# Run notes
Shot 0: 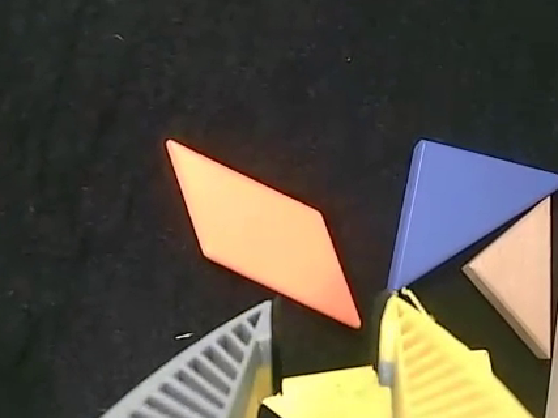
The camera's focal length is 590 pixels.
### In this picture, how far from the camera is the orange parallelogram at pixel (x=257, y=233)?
About 170 mm

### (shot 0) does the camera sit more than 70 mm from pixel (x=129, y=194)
Yes

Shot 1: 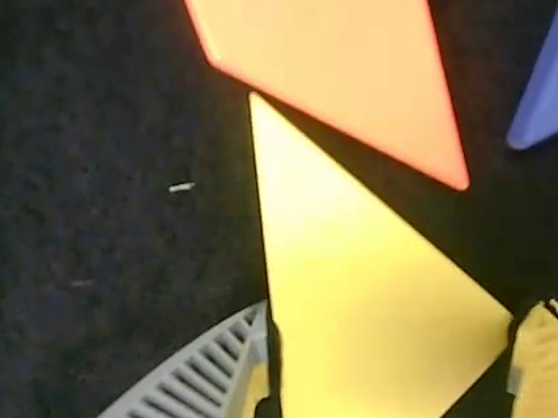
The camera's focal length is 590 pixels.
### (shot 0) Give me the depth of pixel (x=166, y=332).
About 166 mm

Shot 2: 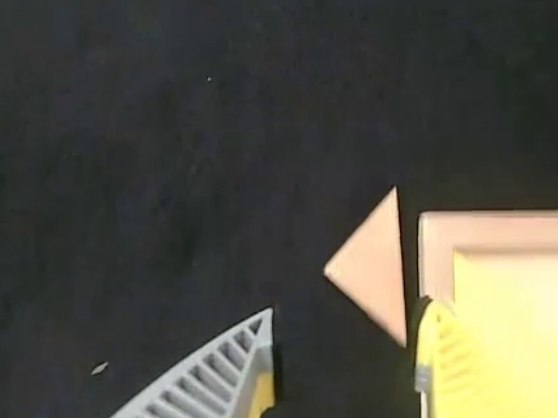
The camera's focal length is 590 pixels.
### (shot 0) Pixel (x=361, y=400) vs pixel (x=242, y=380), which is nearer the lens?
Pixel (x=242, y=380)

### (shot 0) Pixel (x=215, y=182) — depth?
About 173 mm

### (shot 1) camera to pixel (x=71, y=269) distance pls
About 114 mm

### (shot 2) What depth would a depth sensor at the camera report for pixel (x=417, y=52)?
About 190 mm

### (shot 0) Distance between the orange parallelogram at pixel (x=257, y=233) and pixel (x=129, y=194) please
About 38 mm

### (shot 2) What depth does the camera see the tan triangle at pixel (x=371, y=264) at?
About 181 mm

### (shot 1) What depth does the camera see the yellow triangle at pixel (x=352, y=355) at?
About 114 mm

